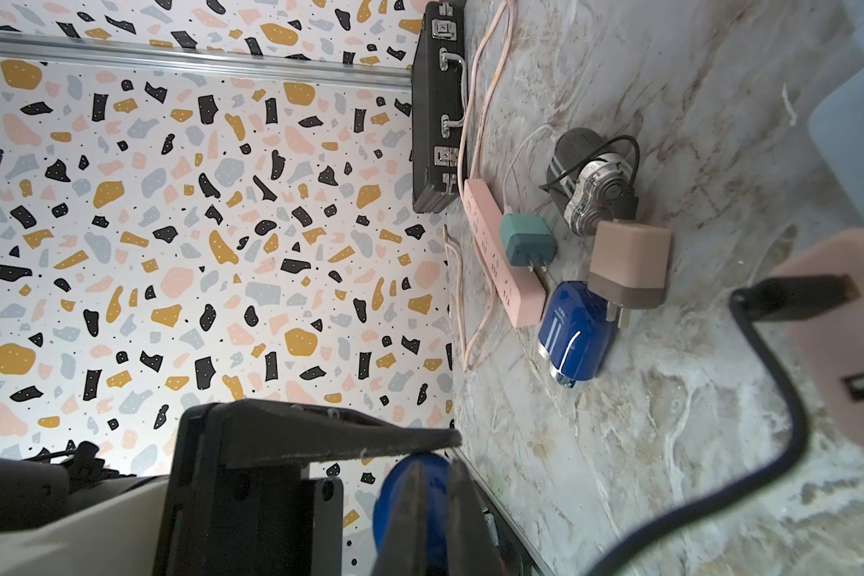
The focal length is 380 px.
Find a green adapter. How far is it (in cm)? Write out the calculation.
Pixel: (526, 240)
Edges: (501, 240), (555, 240)
Size in pixels = 555 - 501 = 54 px
True size ≈ 4.8 cm
Distance from the camera = focal length · true size / size in pixels = 380 · 4.8 / 54 = 33.8 cm
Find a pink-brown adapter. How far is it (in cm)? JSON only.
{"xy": [629, 265], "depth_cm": 21.4}
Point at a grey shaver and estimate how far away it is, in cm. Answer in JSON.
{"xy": [590, 183], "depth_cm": 24.2}
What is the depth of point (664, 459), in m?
0.22
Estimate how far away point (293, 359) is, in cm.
77.6
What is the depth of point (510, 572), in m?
0.43
